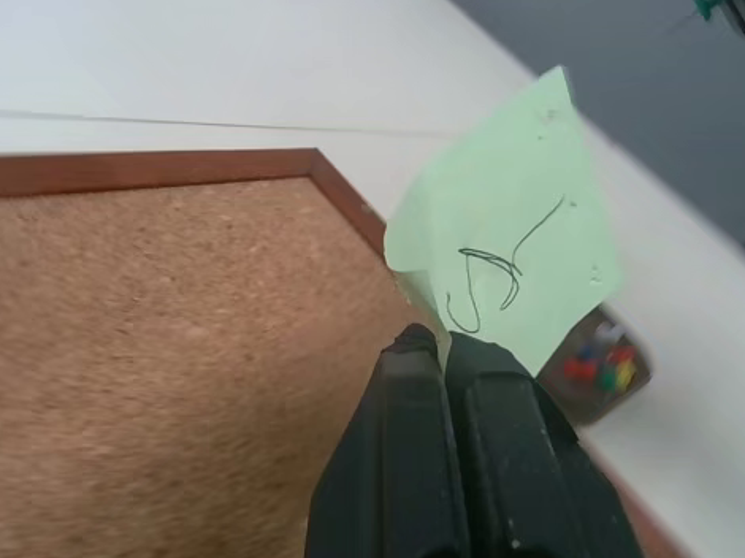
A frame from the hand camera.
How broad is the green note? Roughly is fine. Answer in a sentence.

My estimate is 0.04 metres.

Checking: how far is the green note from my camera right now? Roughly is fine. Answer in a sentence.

I'd estimate 0.12 metres.

